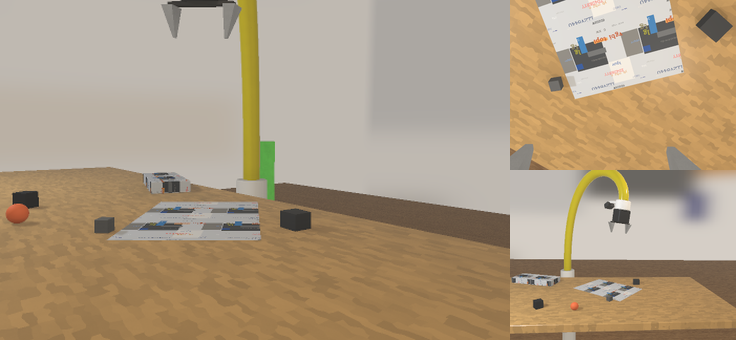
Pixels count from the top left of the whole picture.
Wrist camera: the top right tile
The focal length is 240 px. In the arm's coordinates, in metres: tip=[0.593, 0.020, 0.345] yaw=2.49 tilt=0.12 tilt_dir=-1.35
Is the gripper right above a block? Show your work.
Block: at (714, 25)
Going straight down, the gripper lands at: (618, 37)
Gap right in the picture ≈ 0.145 m
Gap up in the picture ≈ 0.031 m
Picture right, in the arm's axes = (cos(yaw), sin(yaw)) = (cos(2.49), sin(2.49)) = (-0.795, 0.606)
Picture up, in the arm's axes = (-sin(yaw), cos(yaw)) = (-0.606, -0.795)
Move = gap right × picture right + gap up × picture up = 0.145 × (-0.795, 0.606) + 0.031 × (-0.606, -0.795) = (-0.134, 0.063) m
Target = tip + move = (0.593, 0.020) + (-0.134, 0.063) = (0.459, 0.083) m
Distance to move = √((-0.134)² + 0.063²) = 0.148 m
Lined up (within 0.02 m)? 0.148 ≥ 0.02, so no
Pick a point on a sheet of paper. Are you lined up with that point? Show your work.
Sheet of paper: at (612, 42)
Going straight down, the gripper lands at: (618, 37)
Gap right in the picture ≈ -0.010 m
Gap up in the picture ≈ -0.010 m
Picture right, in the arm's axes = (cos(yaw), sin(yaw)) = (cos(2.49), sin(2.49)) = (-0.795, 0.606)
Picture up, in the arm's axes = (-sin(yaw), cos(yaw)) = (-0.606, -0.795)
Move = gap right × picture right + gap up × picture up = -0.010 × (-0.795, 0.606) + (-0.010) × (-0.606, -0.795) = (0.014, 0.002) m
Target = tip + move = (0.593, 0.020) + (0.014, 0.002) = (0.607, 0.022) m
Distance to move = √(0.014² + 0.002²) = 0.014 m
Lined up (within 0.02 m)? 0.014 < 0.02, so yes
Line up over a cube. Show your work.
Cube: at (555, 84)
Going straight down, the gripper lands at: (618, 37)
Gap right in the picture ≈ -0.109 m
Gap up in the picture ≈ -0.087 m
Picture right, in the arm's axes = (cos(yaw), sin(yaw)) = (cos(2.49), sin(2.49)) = (-0.795, 0.606)
Picture up, in the arm's axes = (-sin(yaw), cos(yaw)) = (-0.606, -0.795)
Move = gap right × picture right + gap up × picture up = -0.109 × (-0.795, 0.606) + (-0.087) × (-0.606, -0.795) = (0.139, 0.003) m
Target = tip + move = (0.593, 0.020) + (0.139, 0.003) = (0.732, 0.023) m
Distance to move = √(0.139² + 0.003²) = 0.139 m
Lined up before moving (within 0.02 m)? 0.139 ≥ 0.02, so no
